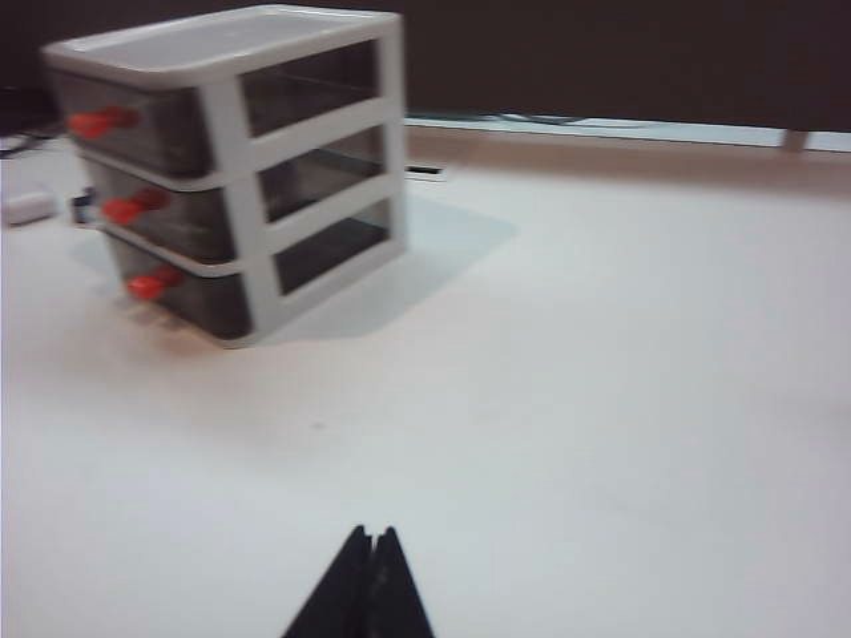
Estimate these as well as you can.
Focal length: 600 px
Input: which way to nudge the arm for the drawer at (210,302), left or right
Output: left
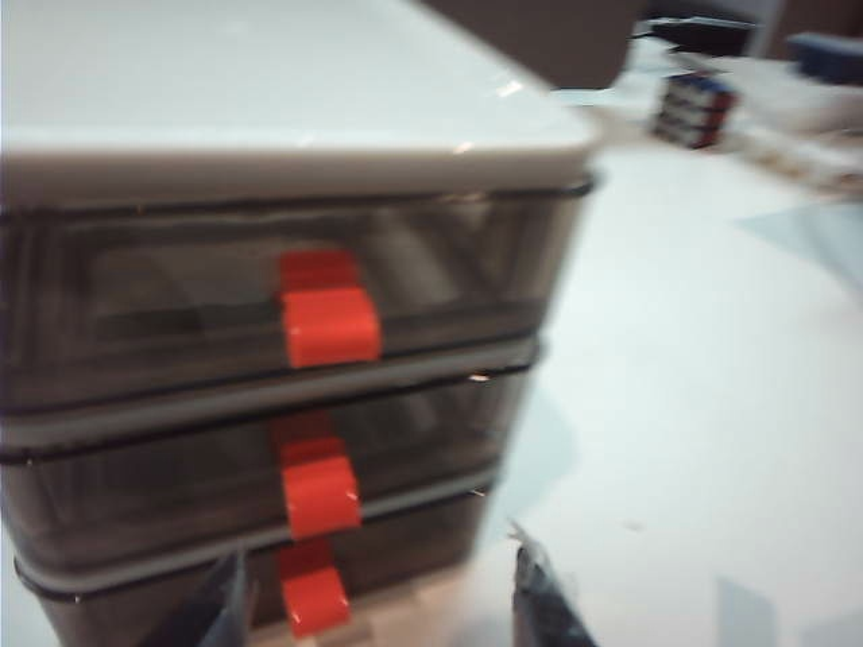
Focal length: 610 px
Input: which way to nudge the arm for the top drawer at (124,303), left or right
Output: left
